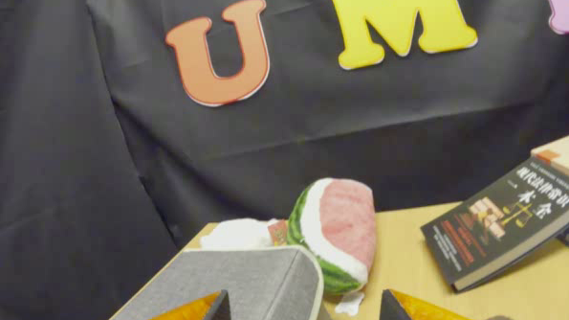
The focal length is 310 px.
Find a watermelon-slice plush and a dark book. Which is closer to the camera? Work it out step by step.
Watermelon-slice plush: pixel (332, 230), depth ~ 46.5 cm
Dark book: pixel (481, 237), depth ~ 41.7 cm
Compare the depths: 41.7 < 46.5
Closer: dark book
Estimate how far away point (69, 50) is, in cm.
73.3
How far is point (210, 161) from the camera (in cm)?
88.0
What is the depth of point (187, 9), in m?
0.770
